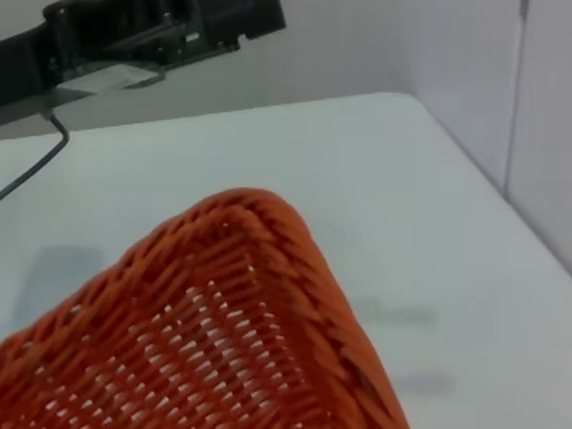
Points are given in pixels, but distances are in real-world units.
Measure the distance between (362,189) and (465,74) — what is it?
114mm

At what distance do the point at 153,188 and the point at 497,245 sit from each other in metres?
0.245

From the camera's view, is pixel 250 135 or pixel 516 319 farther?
pixel 250 135

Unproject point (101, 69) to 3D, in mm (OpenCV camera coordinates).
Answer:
(-79, -63, 419)

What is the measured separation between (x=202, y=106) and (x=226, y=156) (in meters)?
0.173

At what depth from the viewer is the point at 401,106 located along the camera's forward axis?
0.783 meters

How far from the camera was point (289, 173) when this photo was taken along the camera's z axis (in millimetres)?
692

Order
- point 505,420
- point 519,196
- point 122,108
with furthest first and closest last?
1. point 122,108
2. point 519,196
3. point 505,420

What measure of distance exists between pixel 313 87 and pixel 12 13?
273 mm

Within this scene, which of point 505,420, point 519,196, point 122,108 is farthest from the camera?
point 122,108

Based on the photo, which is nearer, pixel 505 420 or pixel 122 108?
pixel 505 420

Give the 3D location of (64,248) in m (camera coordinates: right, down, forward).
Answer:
(-0.145, 0.022, 0.627)

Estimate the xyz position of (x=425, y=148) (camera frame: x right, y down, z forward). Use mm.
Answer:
(100, -47, 714)

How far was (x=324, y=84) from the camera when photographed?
88.9 centimetres

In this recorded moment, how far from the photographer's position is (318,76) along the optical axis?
88.3 centimetres

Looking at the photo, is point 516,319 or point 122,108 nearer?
point 516,319

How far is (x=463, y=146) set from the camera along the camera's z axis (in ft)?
2.381

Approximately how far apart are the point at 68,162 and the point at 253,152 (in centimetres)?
14.3

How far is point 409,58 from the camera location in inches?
32.10

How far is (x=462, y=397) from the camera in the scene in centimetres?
47.7

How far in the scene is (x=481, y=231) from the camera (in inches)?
24.00

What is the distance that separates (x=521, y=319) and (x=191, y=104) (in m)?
0.442

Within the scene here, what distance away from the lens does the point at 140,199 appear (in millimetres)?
677
